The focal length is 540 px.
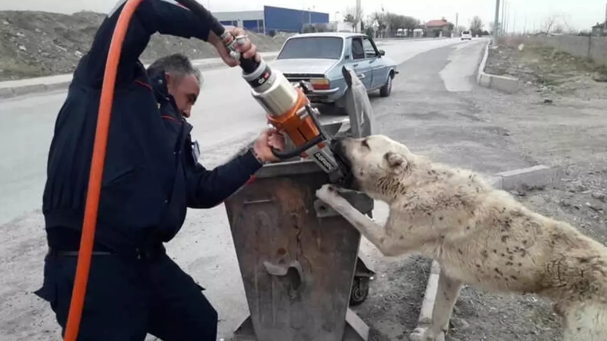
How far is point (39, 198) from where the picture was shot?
6206 millimetres

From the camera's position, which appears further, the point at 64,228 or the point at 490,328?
the point at 490,328

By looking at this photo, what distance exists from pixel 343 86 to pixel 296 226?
9.19 meters

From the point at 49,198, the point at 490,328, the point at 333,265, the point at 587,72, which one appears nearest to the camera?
the point at 49,198

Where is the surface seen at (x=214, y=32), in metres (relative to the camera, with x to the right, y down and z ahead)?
(-0.36, -0.56, 2.18)

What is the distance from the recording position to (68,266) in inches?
86.2

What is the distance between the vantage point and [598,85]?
1736cm

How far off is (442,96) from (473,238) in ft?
42.3

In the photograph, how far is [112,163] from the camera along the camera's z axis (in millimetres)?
2095

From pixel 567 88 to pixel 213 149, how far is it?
514 inches

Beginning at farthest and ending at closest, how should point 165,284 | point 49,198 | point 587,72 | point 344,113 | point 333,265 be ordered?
point 587,72
point 344,113
point 333,265
point 165,284
point 49,198

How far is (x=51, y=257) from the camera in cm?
226

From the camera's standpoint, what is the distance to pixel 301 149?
2.59 m

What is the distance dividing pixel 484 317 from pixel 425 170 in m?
1.27

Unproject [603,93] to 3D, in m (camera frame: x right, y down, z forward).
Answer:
(8.77, -2.24, 15.76)

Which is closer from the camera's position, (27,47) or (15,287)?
(15,287)

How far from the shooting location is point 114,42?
73.9 inches

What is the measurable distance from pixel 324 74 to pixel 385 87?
4.35 meters

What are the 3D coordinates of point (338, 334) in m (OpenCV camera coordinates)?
(0.21, 0.98, 3.22)

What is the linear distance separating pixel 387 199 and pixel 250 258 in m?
0.93

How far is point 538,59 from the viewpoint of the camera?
27.2 metres

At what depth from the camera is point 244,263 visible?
10.5 feet

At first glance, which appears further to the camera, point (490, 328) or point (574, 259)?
point (490, 328)
